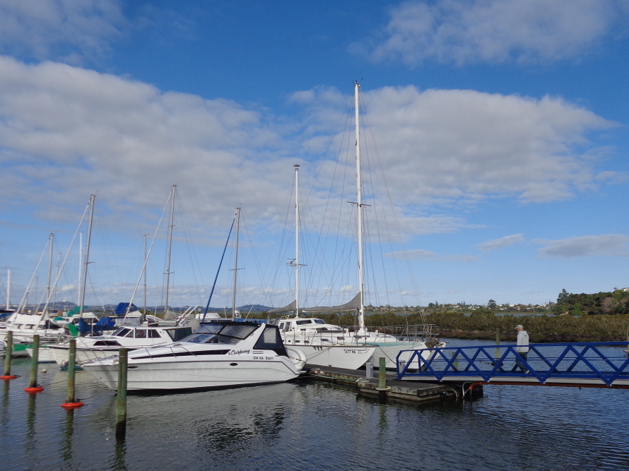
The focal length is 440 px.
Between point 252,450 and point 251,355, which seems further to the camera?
point 251,355

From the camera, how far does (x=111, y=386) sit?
18.9m

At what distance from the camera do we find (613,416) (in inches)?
611

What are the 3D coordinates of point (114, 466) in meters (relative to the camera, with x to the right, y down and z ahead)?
(-4.97, 5.75, 10.98)

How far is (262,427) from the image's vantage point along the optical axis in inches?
580

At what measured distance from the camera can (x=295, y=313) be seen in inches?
1307

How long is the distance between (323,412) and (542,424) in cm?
767

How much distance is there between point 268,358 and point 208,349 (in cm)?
300

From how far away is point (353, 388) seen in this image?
2165cm

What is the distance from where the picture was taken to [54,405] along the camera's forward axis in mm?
17535

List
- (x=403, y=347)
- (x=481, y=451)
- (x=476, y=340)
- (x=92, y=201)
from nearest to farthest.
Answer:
(x=481, y=451) → (x=403, y=347) → (x=92, y=201) → (x=476, y=340)

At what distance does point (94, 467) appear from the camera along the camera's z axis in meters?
11.0

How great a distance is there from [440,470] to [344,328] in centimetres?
1943

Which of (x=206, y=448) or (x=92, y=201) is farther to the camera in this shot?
(x=92, y=201)

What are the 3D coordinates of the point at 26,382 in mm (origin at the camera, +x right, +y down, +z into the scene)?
(-14632, 7519, 22747)

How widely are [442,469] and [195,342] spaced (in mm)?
13866

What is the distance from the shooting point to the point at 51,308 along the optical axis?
5040cm

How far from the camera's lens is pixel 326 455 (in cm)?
1181

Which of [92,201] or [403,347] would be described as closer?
[403,347]

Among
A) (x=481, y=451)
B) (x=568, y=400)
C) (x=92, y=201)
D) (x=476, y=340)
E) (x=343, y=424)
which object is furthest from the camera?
(x=476, y=340)

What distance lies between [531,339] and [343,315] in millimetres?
34932

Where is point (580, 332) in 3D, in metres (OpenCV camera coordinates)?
(30.30, 11.18, 49.58)

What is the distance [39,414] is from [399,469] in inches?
523
